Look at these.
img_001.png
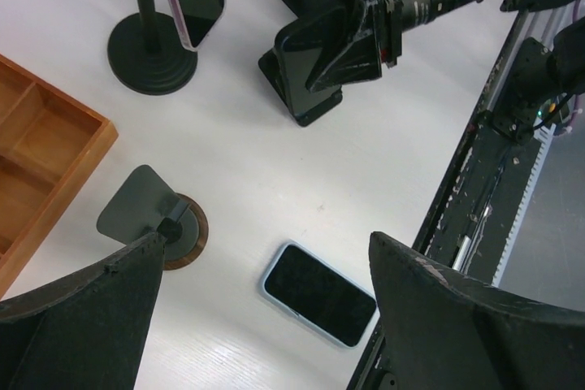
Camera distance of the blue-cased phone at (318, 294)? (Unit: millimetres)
Around 442 mm.
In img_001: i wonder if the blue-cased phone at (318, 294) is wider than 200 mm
No.
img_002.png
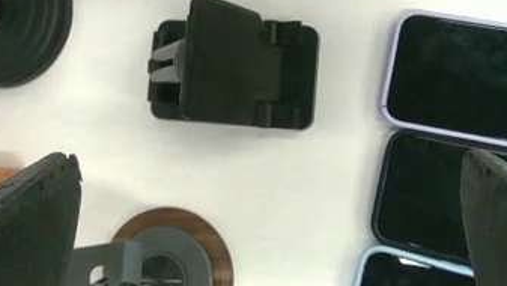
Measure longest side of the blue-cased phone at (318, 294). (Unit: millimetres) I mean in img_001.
Around 151 mm.
